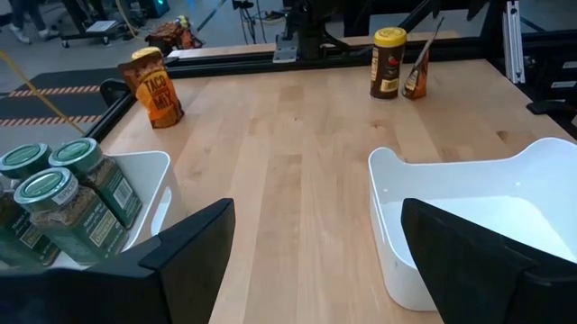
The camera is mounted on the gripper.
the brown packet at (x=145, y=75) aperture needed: 6 cm
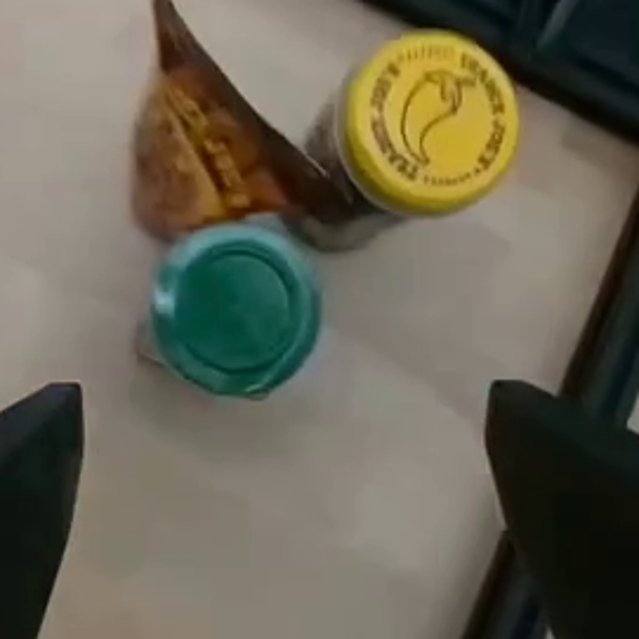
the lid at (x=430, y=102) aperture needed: 5 cm
